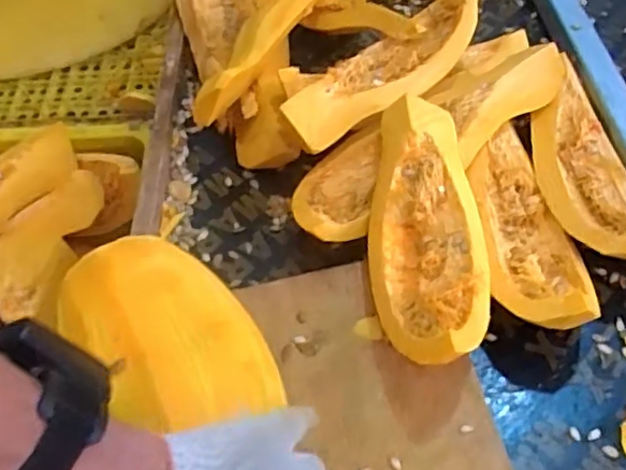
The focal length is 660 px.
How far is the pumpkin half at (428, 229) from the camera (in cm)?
62.0
